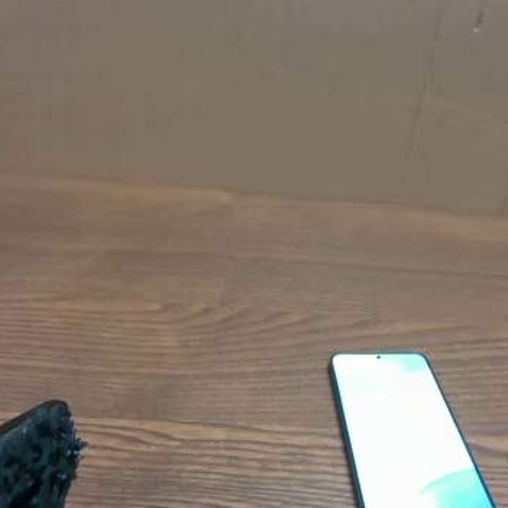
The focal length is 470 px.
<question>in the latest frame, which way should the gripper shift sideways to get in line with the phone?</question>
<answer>right</answer>
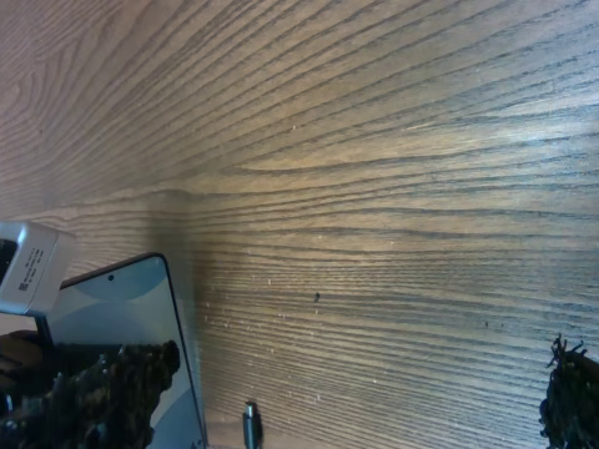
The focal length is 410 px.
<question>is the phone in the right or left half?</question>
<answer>left</answer>
